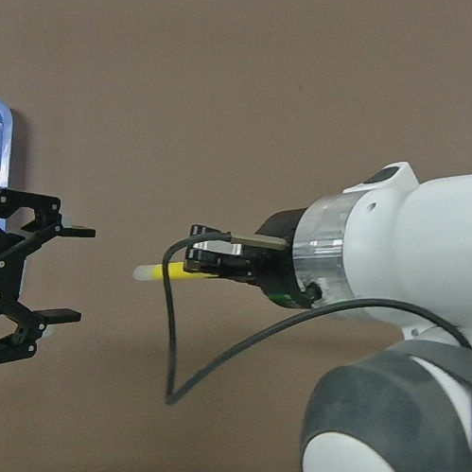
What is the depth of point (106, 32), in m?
0.919
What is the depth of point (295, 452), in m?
0.838
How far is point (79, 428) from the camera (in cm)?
83.2
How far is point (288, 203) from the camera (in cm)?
88.6
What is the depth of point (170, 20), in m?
0.924
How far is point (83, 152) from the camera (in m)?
0.890
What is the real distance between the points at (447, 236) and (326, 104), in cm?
58.9
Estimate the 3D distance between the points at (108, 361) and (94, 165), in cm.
26.5
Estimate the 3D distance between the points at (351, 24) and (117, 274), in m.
0.477
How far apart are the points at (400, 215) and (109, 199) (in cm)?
60.0
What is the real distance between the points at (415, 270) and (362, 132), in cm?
55.9
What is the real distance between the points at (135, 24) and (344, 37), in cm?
29.9
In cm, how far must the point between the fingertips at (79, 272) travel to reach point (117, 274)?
27.5
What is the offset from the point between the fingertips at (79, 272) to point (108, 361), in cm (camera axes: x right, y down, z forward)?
-4.9, 14.2, 25.6
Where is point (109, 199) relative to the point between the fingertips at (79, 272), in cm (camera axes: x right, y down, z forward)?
-5.8, -7.1, 29.0
